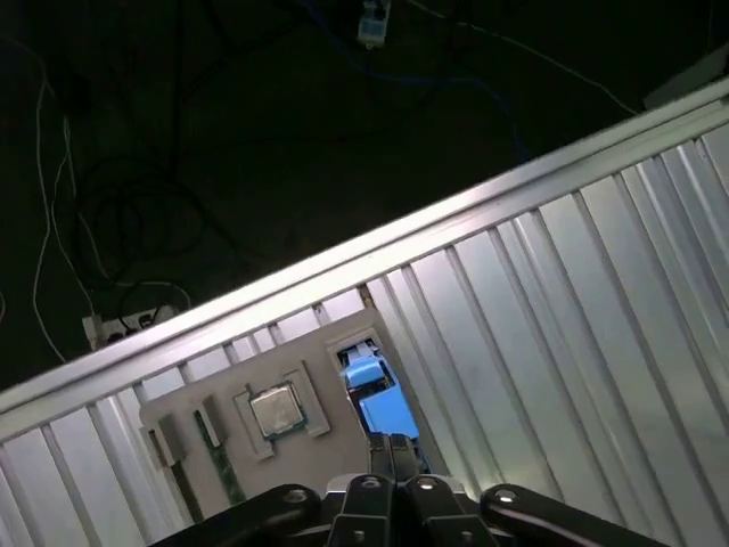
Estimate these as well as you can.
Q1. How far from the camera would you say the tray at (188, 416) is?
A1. About 353 mm from the camera.

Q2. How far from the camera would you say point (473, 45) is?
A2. About 1254 mm from the camera.

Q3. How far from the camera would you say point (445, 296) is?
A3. About 376 mm from the camera.

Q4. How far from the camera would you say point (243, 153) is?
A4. About 1211 mm from the camera.

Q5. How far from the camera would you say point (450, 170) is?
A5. About 1243 mm from the camera.

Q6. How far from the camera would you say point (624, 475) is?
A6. About 378 mm from the camera.

